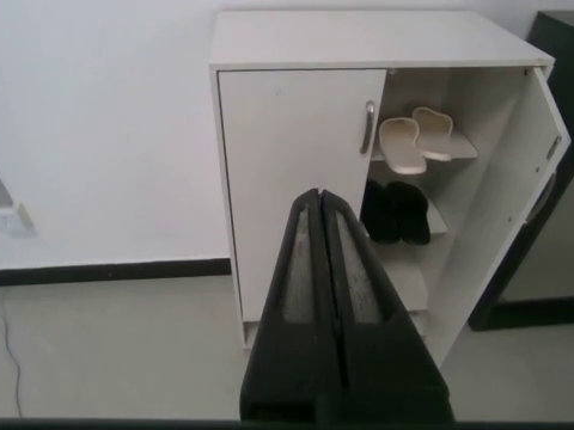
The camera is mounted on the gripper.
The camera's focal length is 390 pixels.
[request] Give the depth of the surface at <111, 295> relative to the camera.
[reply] About 1.123 m.
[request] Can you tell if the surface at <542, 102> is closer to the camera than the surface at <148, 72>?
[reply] Yes.
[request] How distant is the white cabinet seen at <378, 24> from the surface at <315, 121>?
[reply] About 0.222 m.
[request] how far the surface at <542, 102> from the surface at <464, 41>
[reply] About 0.147 m.
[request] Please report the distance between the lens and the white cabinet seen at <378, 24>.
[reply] About 0.652 m.
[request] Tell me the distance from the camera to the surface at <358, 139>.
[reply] About 0.611 m.
